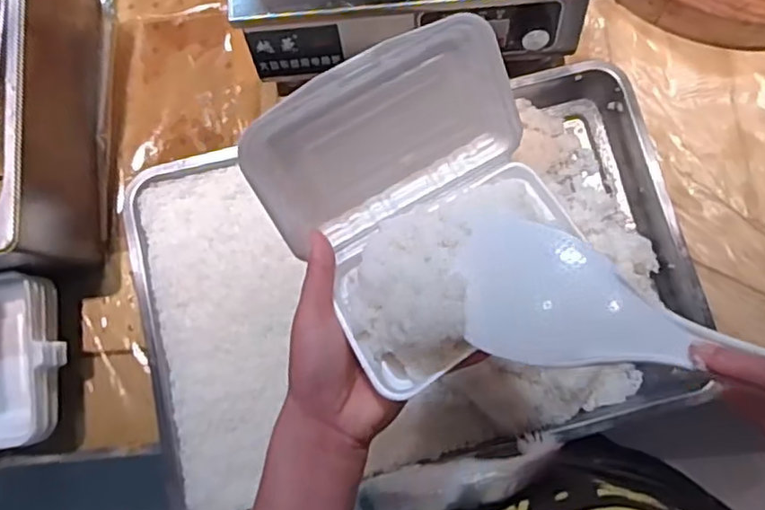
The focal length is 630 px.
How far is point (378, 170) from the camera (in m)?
0.39
